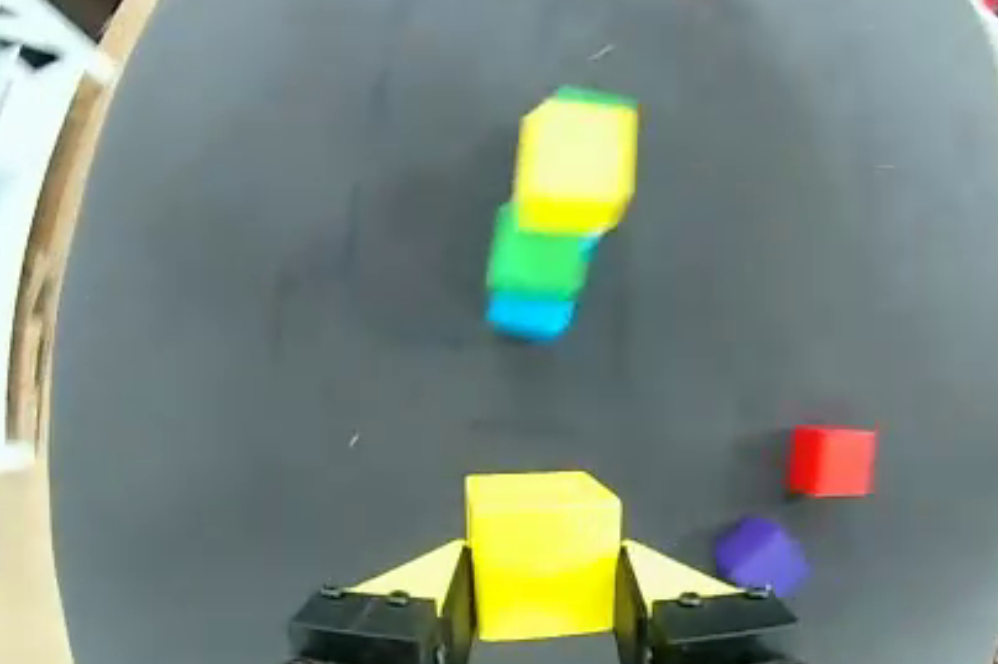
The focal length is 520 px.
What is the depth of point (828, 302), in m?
0.241
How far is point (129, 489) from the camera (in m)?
0.220
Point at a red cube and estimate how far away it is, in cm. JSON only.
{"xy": [833, 457], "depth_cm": 20.5}
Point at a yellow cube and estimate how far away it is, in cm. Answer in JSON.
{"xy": [544, 527], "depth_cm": 10.3}
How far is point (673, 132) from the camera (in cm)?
24.5
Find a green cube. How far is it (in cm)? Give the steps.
Location: (532, 265)
Edge pixels: (491, 246), (586, 264)
Apparent size = √((586 - 491)² + (264 - 246)²) = 97 px
Real size ≈ 3.3 cm
Distance = focal length × real size / apparent size = 520 × 3.3 / 97 = 17.7 cm
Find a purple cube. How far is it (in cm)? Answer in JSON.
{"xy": [757, 556], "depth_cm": 20.1}
